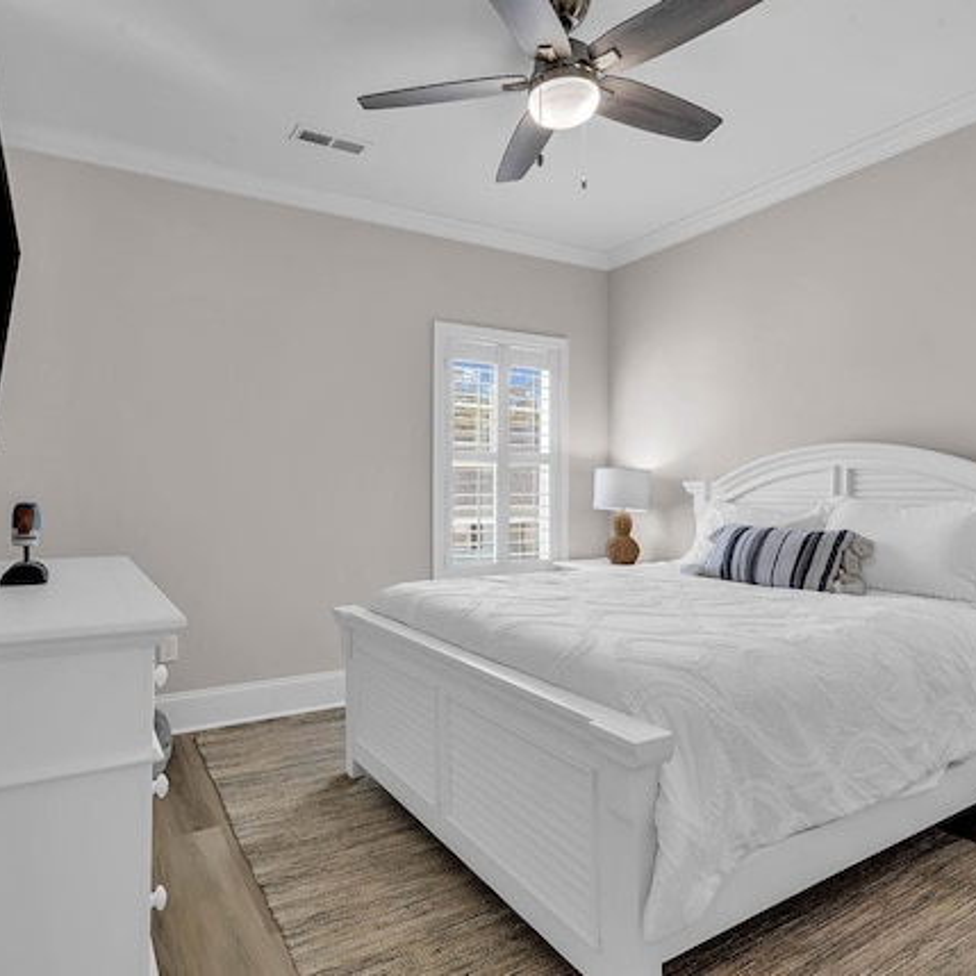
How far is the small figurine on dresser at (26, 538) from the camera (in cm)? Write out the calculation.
Endpoints: (23, 501), (23, 585)
Real size ~ 21.1 cm
Apparent size = 585 - 501 = 84 px
Focal length ~ 690 px
Depth = focal length * real size / apparent size = 690 * 21.1 / 84 = 173.3 cm
